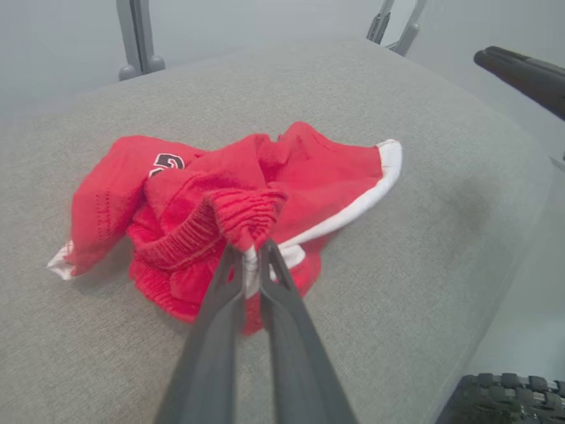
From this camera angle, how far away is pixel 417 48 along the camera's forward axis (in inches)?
43.80

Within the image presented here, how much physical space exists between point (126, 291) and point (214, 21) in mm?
733

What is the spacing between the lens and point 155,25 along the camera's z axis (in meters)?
0.615

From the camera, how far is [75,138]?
0.908ft

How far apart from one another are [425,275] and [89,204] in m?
0.275

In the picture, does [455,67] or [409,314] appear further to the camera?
[455,67]

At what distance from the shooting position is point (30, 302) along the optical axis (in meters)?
0.175

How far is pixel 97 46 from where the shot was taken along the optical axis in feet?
1.782

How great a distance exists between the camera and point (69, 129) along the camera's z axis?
285mm

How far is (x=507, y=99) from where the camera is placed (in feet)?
3.072

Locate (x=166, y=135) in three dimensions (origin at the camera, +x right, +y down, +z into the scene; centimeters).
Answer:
(-12.2, -8.0, 29.7)

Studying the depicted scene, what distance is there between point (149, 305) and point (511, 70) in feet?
1.049

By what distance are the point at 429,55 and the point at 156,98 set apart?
108.7cm

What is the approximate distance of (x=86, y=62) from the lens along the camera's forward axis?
21.47 inches

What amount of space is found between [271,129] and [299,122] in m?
0.036

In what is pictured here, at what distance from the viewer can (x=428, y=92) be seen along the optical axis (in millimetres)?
491

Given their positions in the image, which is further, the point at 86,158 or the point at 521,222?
the point at 521,222

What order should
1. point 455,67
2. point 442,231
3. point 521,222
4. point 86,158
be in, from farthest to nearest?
point 455,67, point 521,222, point 442,231, point 86,158

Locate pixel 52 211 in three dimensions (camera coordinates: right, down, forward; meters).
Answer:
(-0.187, -0.001, 0.218)

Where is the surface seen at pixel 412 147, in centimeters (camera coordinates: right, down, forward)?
(16.0, -8.0, 37.7)

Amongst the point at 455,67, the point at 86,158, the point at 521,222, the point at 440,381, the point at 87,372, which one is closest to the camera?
the point at 87,372

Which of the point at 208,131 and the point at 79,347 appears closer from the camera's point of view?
the point at 79,347

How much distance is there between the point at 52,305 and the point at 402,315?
26.4 cm
